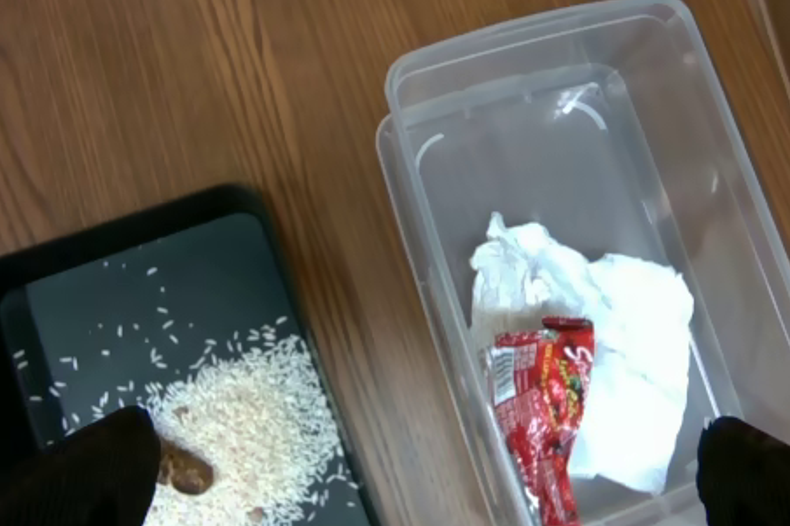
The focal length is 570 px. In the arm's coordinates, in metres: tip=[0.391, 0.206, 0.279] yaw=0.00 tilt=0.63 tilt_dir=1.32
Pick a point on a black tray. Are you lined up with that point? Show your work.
Black tray: at (39, 304)
Going straight down, the gripper lands at: (354, 356)
Gap right in the image ≈ -0.193 m
Gap up in the image ≈ 0.030 m
Image right, in the arm's axes = (cos(yaw), sin(yaw)) = (cos(0.00), sin(0.00)) = (1.000, 0.000)
Image up, in the arm's axes = (-sin(yaw), cos(yaw)) = (0.000, 1.000)
Move = gap right × image right + gap up × image up = -0.193 × (1.000, 0.000) + 0.030 × (0.000, 1.000) = (-0.193, 0.030) m
New position = tip + move = (0.391, 0.206) + (-0.193, 0.030) = (0.198, 0.236) m
Distance to move = √((-0.193)² + 0.030²) = 0.195 m
Lined up (within 0.02 m)? 0.195 ≥ 0.02, so no
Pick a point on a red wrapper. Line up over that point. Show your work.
Red wrapper: at (540, 359)
Going straight down, the gripper lands at: (354, 356)
Gap right in the image ≈ 0.104 m
Gap up in the image ≈ 0.001 m
Image right, in the arm's axes = (cos(yaw), sin(yaw)) = (cos(0.00), sin(0.00)) = (1.000, 0.000)
Image up, in the arm's axes = (-sin(yaw), cos(yaw)) = (0.000, 1.000)
Move = gap right × image right + gap up × image up = 0.104 × (1.000, 0.000) + 0.001 × (0.000, 1.000) = (0.104, 0.001) m
New position = tip + move = (0.391, 0.206) + (0.104, 0.001) = (0.495, 0.207) m
Distance to move = √(0.104² + 0.001²) = 0.104 m
Lined up already (within 0.02 m)? 0.104 ≥ 0.02, so no
